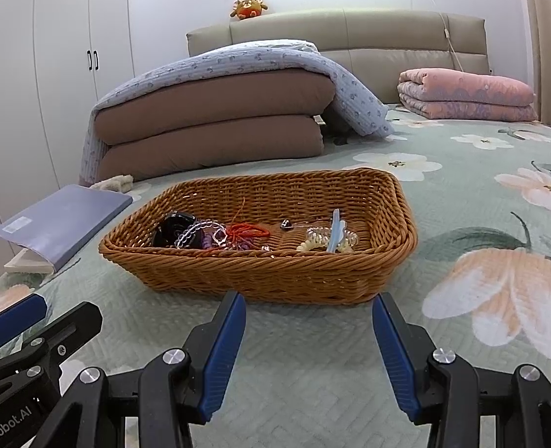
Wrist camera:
Between the black round watch at (172, 226) and the pink quilt at (466, 96), the lens is nearest to the black round watch.
The brown wicker basket at (263, 273) has a depth from the camera of 21.8 centimetres.
Out of the blue-grey book at (62, 221) and the spot at pixel (67, 307), closest to the camera is the spot at pixel (67, 307).
The spot at pixel (110, 97) appears at a camera distance of 65.6 centimetres.
Of the spot at pixel (112, 252) and the spot at pixel (393, 72), the more distant from the viewpoint is the spot at pixel (393, 72).
Measured from the camera, the spot at pixel (228, 10) is 160.4 centimetres away.
The depth of the spot at pixel (335, 79) is 64.9 centimetres.
The spot at pixel (546, 199) has a depth from the camera of 32.6 centimetres.
